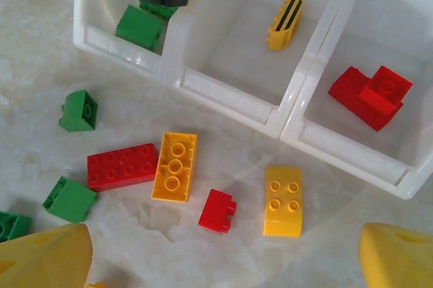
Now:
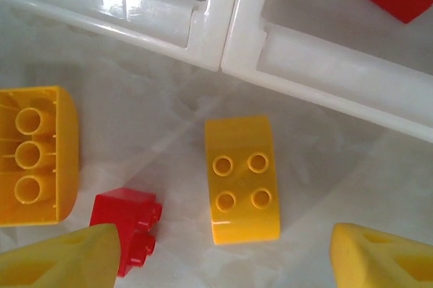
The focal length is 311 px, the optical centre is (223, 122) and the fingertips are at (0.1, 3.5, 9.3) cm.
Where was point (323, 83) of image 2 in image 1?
[331, 151]
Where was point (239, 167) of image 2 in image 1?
[283, 188]
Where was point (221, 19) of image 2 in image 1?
[284, 114]
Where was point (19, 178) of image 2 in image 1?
[168, 177]
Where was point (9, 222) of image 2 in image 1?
[160, 197]
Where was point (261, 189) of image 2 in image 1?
[293, 201]
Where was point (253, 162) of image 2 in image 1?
[290, 187]
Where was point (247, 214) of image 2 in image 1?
[285, 214]
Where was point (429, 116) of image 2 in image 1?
[382, 173]
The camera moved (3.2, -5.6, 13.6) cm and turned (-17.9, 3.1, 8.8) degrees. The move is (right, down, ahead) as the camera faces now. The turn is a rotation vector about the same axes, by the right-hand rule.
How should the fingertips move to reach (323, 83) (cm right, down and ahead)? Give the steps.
In image 1: (331, 151)
Lens distortion: small
Without the rotation = (331, 151) rotated by (17.9, -3.1, -8.8) degrees = (311, 37)
Shift in y = 37 − 83 = -46 px
Pixels from centre = 37 − 122 = -85 px
Depth = (focal length × move down − pixels from centre × move ahead) / shift = (311 × (-5.6) − (-85) × 13.6) / (-46) = (-1741.6 − (-1156)) / (-46) = -585.6 / (-46) = 12.7 cm
Right of the camera = (x − centre x) × depth / focal length = (323 − 223) × 12.7 / 311 = 4.1 cm
Down from the camera = (y − centre y) × depth / focal length = (83 − 122) × 12.7 / 311 = -1.6 cm
From the fingertips = (right, down, depth) − fingertips = (4.1, -1.6, 12.7) − (0.1, 3.5, 9.3) = (4.0, -5.1, 3.4) cm
Between the fingers? no
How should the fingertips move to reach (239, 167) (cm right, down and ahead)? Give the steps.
In image 1: (283, 188)
Lens distortion: small
Without the rotation = (283, 188) rotated by (17.9, -3.1, -8.8) degrees = (267, 82)
Shift in y = 82 − 167 = -85 px
Pixels from centre = 82 − 122 = -40 px
Depth = (focal length × move down − pixels from centre × move ahead) / shift = (311 × (-5.6) − (-40) × 13.6) / (-85) = (-1741.6 − (-544)) / (-85) = -1197.6 / (-85) = 14.1 cm
Right of the camera = (x − centre x) × depth / focal length = (239 − 223) × 14.1 / 311 = 0.7 cm
Down from the camera = (y − centre y) × depth / focal length = (167 − 122) × 14.1 / 311 = 2.0 cm
From the fingertips = (right, down, depth) − fingertips = (0.7, 2.0, 14.1) − (0.1, 3.5, 9.3) = (0.6, -1.5, 4.8) cm
Between the fingers? no
